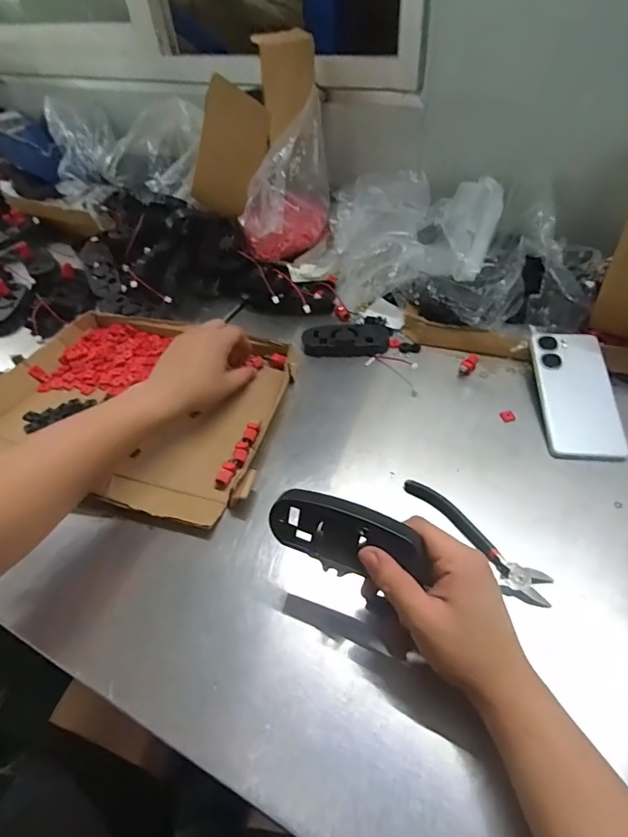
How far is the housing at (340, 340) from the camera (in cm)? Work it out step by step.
Endpoints: (301, 340), (389, 340)
True size: about 11.8 cm
Size in the image = 389 - 301 = 88 px
Focal length: about 450 px
Depth = focal length * true size / size in the image = 450 * 11.8 / 88 = 60.3 cm
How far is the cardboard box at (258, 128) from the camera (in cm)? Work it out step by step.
Endpoints: (298, 28), (196, 203)
True size: about 30.1 cm
Size in the image = sqrt((298 - 196)^2 + (203 - 28)^2) = 203 px
Depth = focal length * true size / size in the image = 450 * 30.1 / 203 = 66.7 cm
